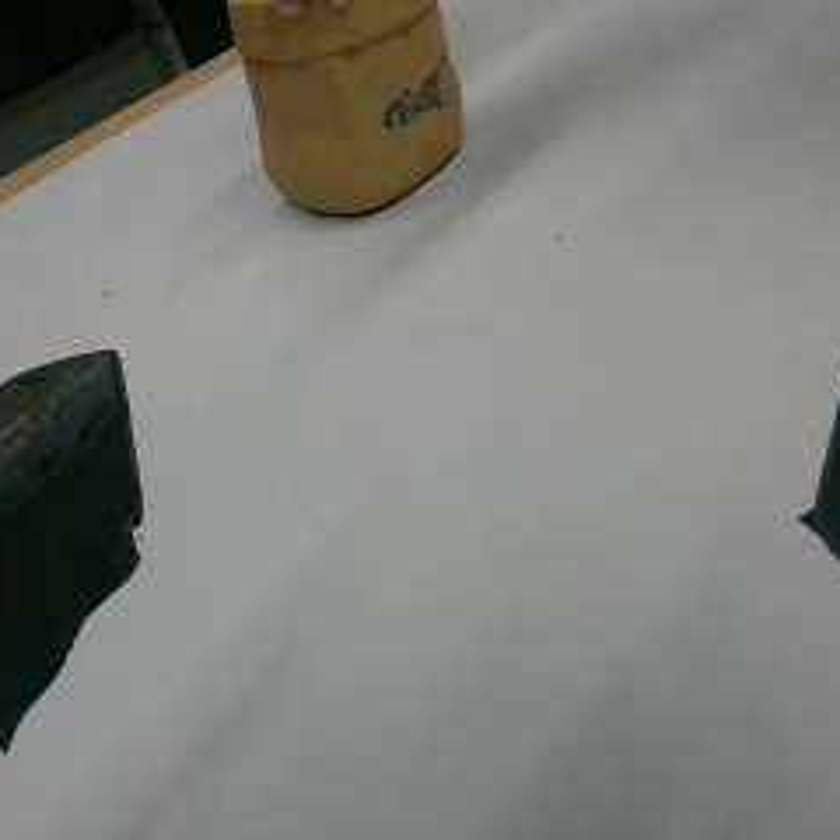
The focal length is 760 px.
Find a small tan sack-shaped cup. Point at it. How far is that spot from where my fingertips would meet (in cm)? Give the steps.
Where the fingertips would meet: pixel (492, 463), depth ~ 11.2 cm
Small tan sack-shaped cup: pixel (351, 96), depth ~ 26.5 cm
Forward = object depth - fingertip depth = 26.5 - 11.2 = 15.3 cm
Right of the fingertips ~ -3.5 cm
Down from the fingertips ~ -12.0 cm
Straight-line distance = sqrt(forward**2 + right**2 + down**2) = sqrt(15.3**2 + (-3.5)**2 + (-12.0)**2) = 19.8 cm
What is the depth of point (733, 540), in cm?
16.0
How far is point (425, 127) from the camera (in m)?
0.288
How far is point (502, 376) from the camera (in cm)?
21.3
